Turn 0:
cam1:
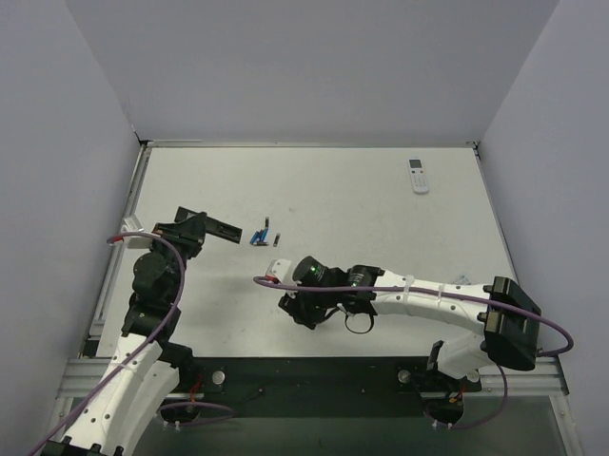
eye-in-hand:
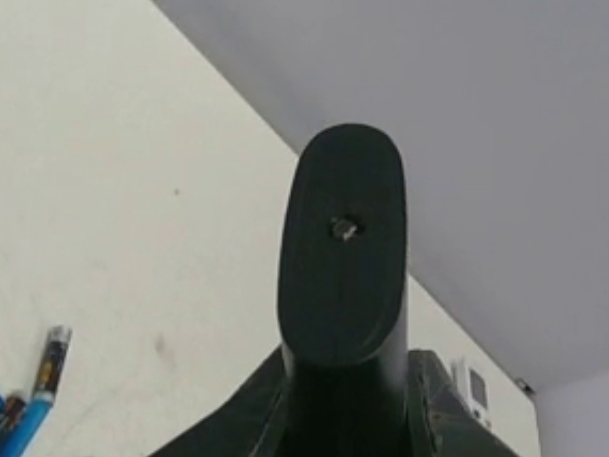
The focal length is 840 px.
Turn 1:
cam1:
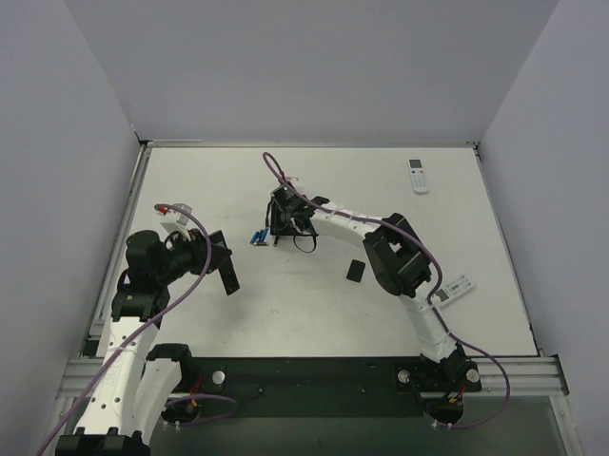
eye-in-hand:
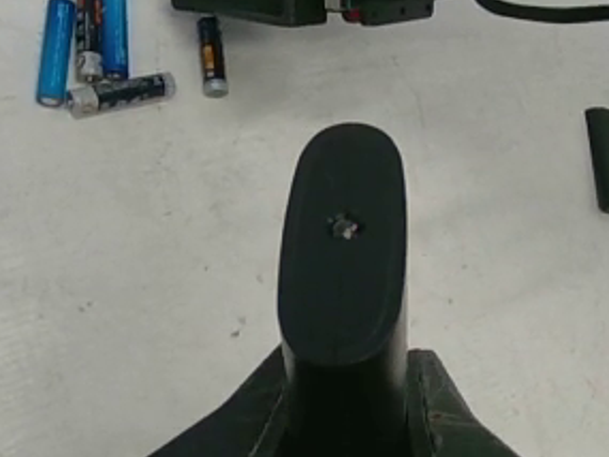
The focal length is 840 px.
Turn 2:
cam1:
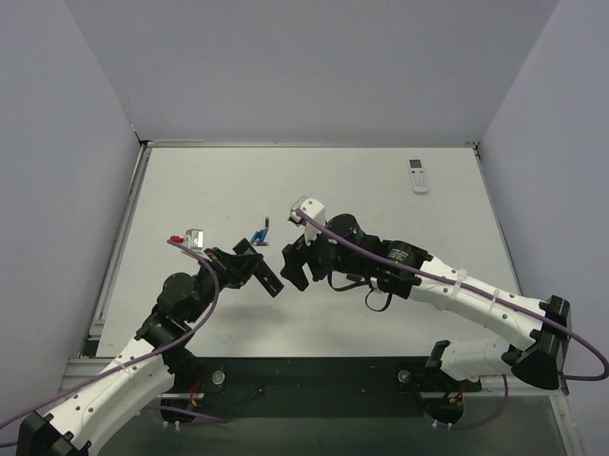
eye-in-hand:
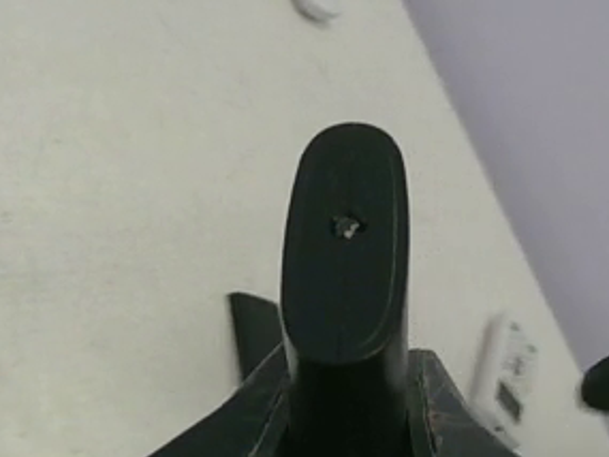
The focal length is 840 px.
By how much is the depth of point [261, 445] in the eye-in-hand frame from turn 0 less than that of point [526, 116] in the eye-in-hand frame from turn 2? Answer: 29.9 in
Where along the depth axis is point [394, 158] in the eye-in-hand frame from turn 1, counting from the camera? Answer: 3.9 in
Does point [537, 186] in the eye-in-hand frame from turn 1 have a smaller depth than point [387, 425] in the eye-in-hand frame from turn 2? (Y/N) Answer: N
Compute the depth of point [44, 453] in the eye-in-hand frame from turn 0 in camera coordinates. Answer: 15.8 in
